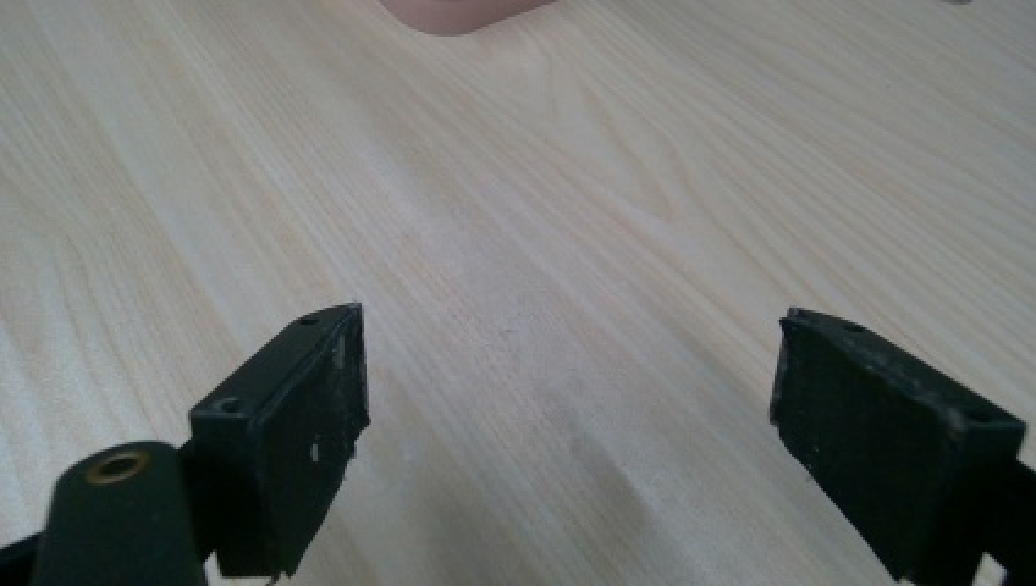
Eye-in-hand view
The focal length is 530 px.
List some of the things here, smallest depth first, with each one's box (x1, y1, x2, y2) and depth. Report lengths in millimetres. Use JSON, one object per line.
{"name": "small dark object", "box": [0, 305, 369, 586], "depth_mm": 81}
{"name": "small dark object", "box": [770, 310, 1036, 584], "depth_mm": 81}

